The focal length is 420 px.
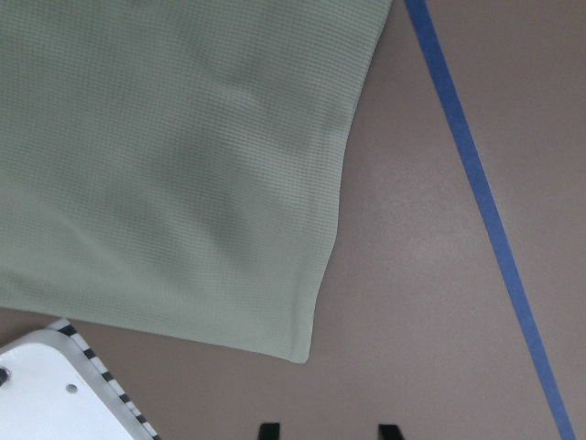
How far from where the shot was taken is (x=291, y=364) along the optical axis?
278 mm

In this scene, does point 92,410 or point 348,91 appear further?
point 92,410

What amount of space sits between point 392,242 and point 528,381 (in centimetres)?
14.9

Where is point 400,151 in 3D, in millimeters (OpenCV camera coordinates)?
(60, -37, 237)

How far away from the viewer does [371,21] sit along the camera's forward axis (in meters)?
0.208

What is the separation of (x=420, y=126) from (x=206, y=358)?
192mm

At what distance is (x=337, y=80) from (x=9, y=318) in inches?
9.15

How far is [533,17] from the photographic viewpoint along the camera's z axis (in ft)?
0.723

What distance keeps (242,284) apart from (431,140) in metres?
0.135

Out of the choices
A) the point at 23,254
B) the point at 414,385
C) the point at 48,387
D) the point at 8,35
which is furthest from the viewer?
the point at 414,385

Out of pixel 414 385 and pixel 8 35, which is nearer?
pixel 8 35

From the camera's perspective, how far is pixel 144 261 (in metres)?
0.229

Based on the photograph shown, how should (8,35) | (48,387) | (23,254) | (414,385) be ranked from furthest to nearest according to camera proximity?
(414,385) > (48,387) > (23,254) > (8,35)

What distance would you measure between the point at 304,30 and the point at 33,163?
5.93 inches

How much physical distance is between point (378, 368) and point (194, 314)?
0.417ft

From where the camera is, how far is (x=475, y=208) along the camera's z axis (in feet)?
0.826

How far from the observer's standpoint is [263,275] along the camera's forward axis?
0.247 m

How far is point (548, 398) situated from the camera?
0.299 metres

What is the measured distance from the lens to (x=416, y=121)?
23.3 centimetres

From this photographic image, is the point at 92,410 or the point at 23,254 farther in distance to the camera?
the point at 92,410

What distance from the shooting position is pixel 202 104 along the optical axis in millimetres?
210

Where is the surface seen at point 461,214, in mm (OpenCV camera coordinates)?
(99, -2, 252)

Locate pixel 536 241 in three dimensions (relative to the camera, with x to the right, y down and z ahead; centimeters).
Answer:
(14.9, 1.4, 26.1)
